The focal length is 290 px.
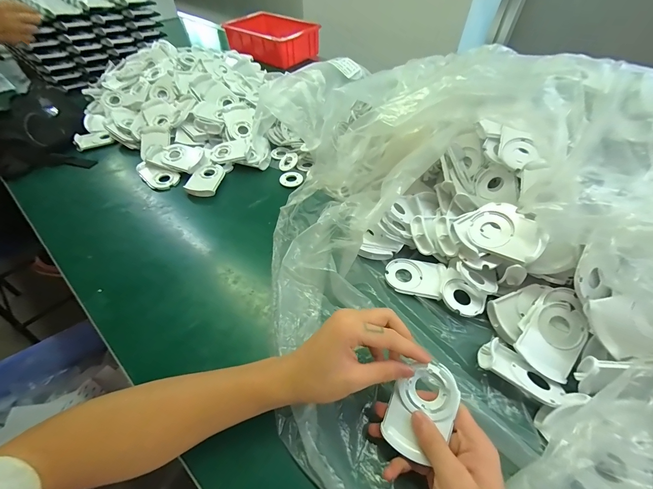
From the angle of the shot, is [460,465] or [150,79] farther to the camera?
[150,79]

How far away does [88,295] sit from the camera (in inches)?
15.52

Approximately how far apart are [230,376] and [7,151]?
672mm

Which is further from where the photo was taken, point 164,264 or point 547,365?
point 164,264

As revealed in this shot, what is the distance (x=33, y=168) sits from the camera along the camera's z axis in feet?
1.870

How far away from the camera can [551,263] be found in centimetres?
34.1

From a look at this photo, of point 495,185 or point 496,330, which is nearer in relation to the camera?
point 496,330

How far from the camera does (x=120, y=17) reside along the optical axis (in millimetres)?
835

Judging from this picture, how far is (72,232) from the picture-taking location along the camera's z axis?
468 mm

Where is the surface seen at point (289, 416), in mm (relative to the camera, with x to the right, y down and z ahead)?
(-39, 181, 300)

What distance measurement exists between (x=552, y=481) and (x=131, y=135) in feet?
2.750

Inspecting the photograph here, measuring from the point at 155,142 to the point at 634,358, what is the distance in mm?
801

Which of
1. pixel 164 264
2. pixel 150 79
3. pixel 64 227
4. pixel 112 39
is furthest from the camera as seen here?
pixel 112 39

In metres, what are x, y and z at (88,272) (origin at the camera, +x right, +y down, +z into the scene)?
(-0.348, 0.041, 0.417)

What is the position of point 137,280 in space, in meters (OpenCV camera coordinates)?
(-0.269, 0.051, 0.407)

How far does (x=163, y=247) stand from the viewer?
0.450 metres

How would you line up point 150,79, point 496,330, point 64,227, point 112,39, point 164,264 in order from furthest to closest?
point 112,39 → point 150,79 → point 64,227 → point 164,264 → point 496,330

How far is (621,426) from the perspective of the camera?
0.816 ft

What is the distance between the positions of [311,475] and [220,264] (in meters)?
0.289

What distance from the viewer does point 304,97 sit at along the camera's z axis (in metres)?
0.556

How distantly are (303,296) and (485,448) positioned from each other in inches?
9.22

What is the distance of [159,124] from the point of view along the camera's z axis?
0.634 metres

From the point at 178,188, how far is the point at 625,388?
67.7cm
